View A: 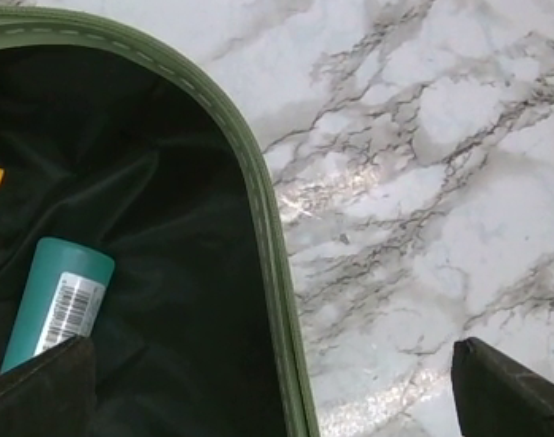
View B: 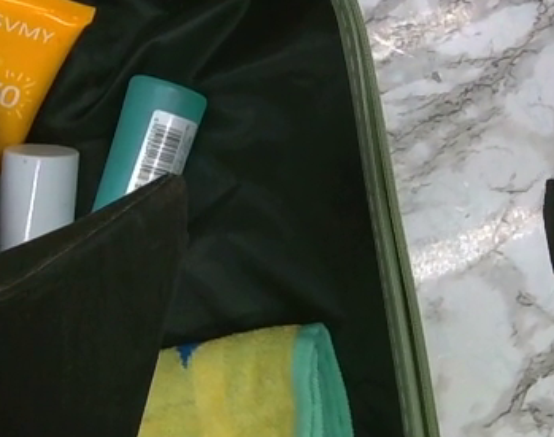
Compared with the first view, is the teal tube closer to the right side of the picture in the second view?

Yes

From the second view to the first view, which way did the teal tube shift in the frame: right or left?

Left

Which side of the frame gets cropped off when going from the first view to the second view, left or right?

Right

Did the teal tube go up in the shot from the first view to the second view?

Yes

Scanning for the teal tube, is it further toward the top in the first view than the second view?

No

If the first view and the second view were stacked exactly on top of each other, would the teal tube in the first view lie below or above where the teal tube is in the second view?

Below

